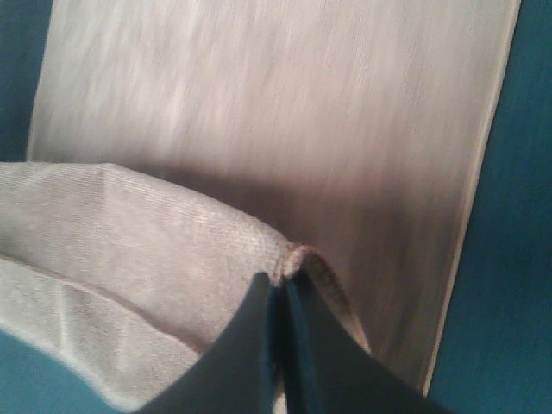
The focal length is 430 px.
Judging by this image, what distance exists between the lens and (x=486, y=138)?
7.30 inches

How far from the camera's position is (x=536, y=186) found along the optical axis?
0.582 feet

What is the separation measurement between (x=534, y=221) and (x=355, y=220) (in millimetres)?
74

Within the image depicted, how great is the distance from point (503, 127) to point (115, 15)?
240mm

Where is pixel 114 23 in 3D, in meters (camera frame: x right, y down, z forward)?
(-0.105, -0.110, 0.283)

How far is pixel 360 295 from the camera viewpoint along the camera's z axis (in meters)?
0.207

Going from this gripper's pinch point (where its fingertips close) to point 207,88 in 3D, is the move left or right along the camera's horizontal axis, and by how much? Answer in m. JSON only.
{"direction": "left", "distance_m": 0.040}

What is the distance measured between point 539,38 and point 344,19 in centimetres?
8.6

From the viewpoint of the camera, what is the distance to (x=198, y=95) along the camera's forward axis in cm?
25.2

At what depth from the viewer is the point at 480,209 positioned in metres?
0.186

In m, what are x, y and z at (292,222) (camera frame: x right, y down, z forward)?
(0.009, 0.016, 0.223)

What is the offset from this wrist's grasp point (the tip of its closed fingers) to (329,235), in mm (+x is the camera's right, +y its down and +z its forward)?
(27, -10, 94)

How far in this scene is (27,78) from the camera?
32.5cm

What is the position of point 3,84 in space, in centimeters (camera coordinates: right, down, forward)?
(-21.0, -8.4, 33.7)

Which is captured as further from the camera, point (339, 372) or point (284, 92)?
point (284, 92)

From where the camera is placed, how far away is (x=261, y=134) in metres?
0.233

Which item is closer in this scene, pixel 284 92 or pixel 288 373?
pixel 288 373

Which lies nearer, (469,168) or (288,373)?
(288,373)

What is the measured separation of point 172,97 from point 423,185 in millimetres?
154

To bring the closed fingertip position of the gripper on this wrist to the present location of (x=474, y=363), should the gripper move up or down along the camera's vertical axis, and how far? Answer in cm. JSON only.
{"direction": "down", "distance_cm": 4.2}

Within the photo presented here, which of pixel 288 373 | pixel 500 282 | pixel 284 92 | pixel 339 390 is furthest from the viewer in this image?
pixel 284 92

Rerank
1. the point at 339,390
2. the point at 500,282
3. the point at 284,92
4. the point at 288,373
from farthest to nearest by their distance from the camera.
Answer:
1. the point at 284,92
2. the point at 500,282
3. the point at 288,373
4. the point at 339,390

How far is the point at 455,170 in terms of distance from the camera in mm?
190

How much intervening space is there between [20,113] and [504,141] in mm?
325

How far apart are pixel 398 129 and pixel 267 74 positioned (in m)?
0.077

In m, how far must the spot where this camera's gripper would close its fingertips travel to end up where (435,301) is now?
0.103

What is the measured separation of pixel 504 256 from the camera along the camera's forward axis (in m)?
0.182
